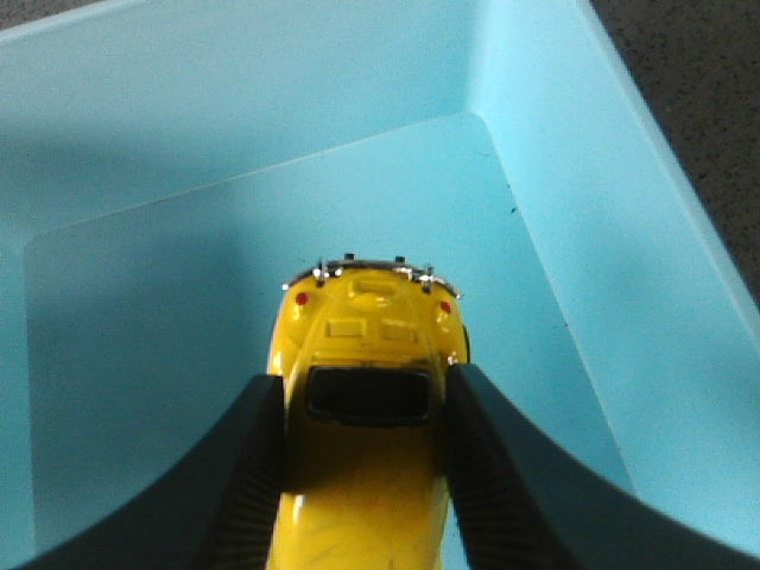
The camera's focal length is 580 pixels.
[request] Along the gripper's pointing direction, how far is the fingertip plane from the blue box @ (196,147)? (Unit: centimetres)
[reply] Something like 15.0 cm.
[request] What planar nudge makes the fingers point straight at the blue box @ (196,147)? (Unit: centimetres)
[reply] Slide 7.4 cm to the left and 3.0 cm up.
